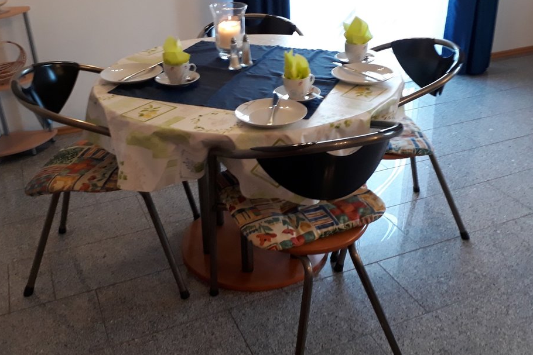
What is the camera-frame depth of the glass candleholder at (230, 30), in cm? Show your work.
Edge pixels: (224, 2), (227, 59)
Physical span across the view: about 21.7 cm
Apparent span = sqrt((227 - 224)^2 + (59 - 2)^2) = 57 px
Focal length: about 550 px
Depth = focal length * physical span / apparent span = 550 * 21.7 / 57 = 209.4 cm
